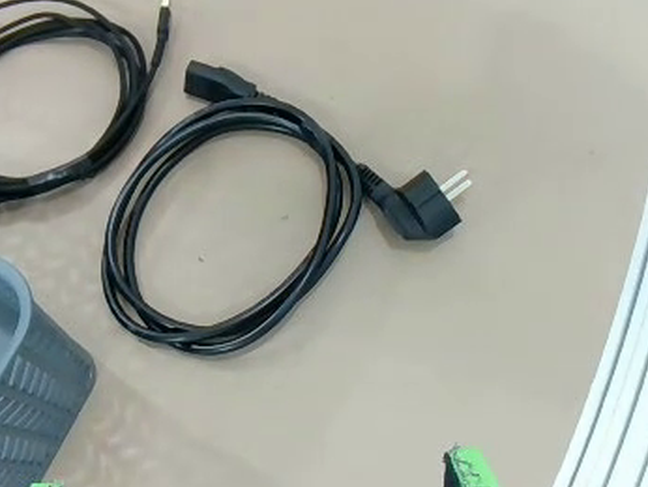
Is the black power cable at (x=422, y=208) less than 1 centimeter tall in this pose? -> no
